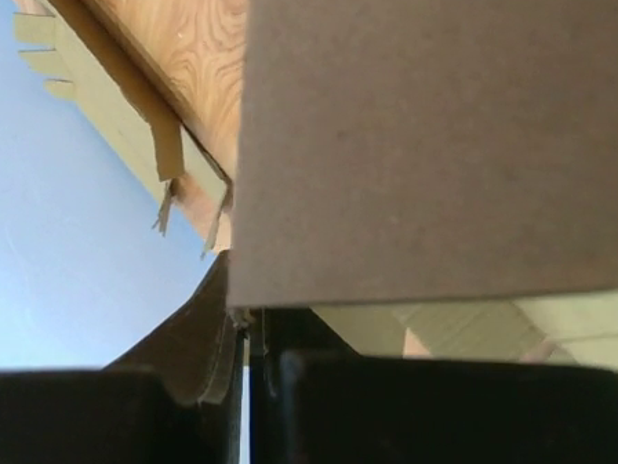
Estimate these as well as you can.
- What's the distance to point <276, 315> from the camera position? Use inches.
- 3.9 inches
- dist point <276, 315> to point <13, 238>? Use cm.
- 65.6 centimetres
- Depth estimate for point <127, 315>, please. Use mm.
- 697 millimetres
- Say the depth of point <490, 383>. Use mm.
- 36 millimetres
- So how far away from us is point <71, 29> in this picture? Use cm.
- 38.0 centimetres
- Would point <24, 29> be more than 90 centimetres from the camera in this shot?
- no
